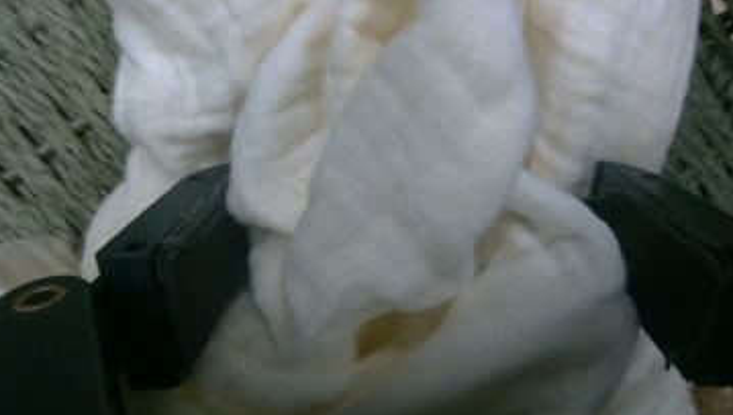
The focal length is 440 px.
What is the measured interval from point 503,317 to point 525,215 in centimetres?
1.9

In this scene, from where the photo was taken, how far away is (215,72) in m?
0.084

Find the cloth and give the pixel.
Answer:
(411, 172)

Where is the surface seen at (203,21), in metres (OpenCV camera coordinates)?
(-0.030, -0.034, 0.082)

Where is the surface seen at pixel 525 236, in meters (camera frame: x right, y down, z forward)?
(0.029, 0.005, 0.081)

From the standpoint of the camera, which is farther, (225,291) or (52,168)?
(52,168)

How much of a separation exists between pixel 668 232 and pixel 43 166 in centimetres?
13.2

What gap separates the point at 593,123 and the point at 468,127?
1.11 inches

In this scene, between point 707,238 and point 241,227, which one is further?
point 241,227

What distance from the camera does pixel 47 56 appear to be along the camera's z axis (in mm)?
107

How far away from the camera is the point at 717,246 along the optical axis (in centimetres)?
6.1

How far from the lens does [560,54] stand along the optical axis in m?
0.080

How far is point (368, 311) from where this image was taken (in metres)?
0.080

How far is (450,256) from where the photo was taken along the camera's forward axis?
3.06 inches

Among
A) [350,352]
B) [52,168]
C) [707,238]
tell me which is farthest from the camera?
[52,168]

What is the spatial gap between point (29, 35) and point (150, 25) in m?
0.047

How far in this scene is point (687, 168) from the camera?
10.4cm

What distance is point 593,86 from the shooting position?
81 millimetres
